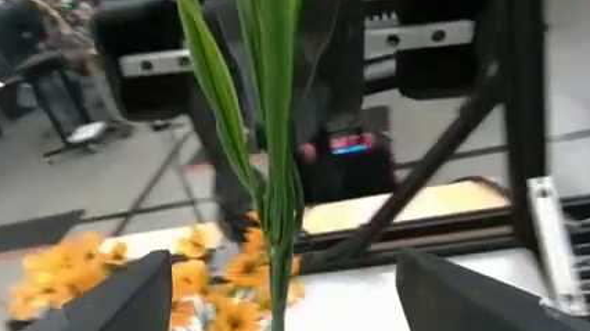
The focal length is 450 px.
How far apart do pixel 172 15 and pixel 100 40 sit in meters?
0.04

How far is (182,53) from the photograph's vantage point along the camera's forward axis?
21.9 cm

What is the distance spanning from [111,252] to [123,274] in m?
0.30

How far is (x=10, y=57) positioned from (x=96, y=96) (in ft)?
3.25

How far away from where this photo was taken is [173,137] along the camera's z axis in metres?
4.10

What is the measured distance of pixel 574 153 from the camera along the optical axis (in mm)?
2258

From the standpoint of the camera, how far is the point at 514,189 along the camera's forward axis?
0.56 m

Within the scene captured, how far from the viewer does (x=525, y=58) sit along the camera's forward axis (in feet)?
1.59

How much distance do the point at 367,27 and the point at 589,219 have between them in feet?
1.72

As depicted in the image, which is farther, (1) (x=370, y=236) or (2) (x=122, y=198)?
(2) (x=122, y=198)

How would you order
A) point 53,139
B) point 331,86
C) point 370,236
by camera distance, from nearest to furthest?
1. point 331,86
2. point 370,236
3. point 53,139

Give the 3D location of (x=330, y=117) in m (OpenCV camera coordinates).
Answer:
(0.015, -0.022, 0.209)

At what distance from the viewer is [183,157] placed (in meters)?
3.60

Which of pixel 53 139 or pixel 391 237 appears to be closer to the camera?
pixel 391 237

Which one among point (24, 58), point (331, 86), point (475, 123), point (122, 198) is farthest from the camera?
point (24, 58)

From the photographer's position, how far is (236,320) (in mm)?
284

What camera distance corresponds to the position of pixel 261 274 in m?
0.30

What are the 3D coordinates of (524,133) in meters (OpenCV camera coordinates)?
(0.247, -0.034, 0.523)

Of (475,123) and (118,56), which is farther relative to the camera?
(475,123)

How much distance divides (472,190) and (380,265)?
0.670 feet

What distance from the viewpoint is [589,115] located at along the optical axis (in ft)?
8.26

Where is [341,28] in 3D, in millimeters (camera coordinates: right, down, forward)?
(18, -56, 193)

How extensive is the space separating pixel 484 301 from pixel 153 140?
435.6 centimetres
